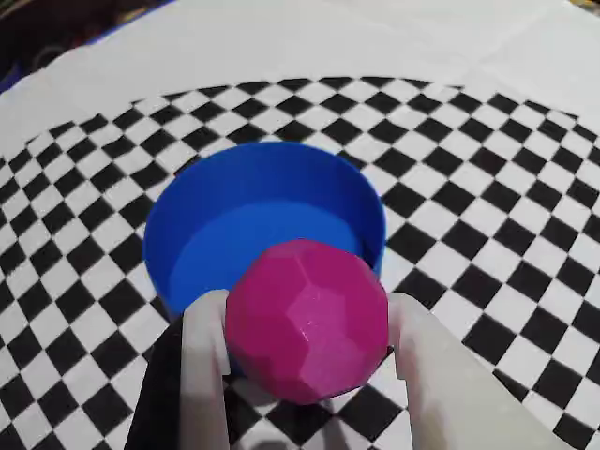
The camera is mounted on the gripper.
The camera is separated from the box near (262,219) by 0.260 m.
From the viewpoint of this photo, the spot at pixel (87,322) is 0.219 m away.
The spot at pixel (192,169) appears at a camera distance of 0.227 m.
